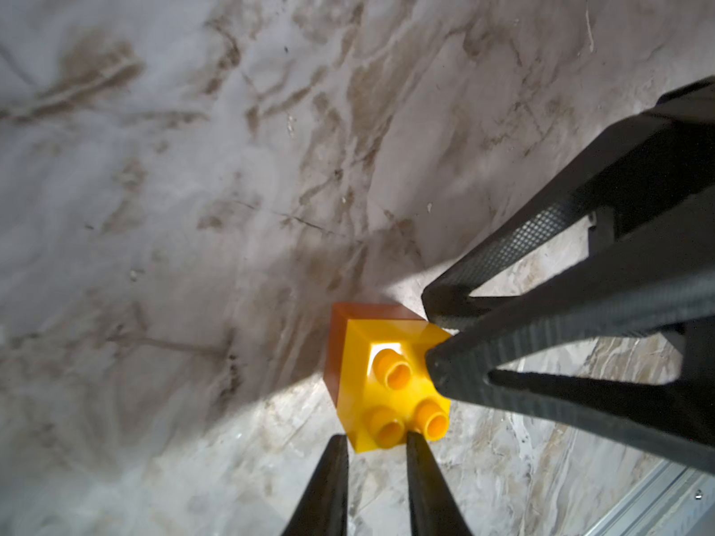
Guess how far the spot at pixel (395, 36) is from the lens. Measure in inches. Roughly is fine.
4in

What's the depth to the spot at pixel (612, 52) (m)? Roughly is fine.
0.14m

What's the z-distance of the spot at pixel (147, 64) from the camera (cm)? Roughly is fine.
9cm

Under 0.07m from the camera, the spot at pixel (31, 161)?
No

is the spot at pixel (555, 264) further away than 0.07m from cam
Yes

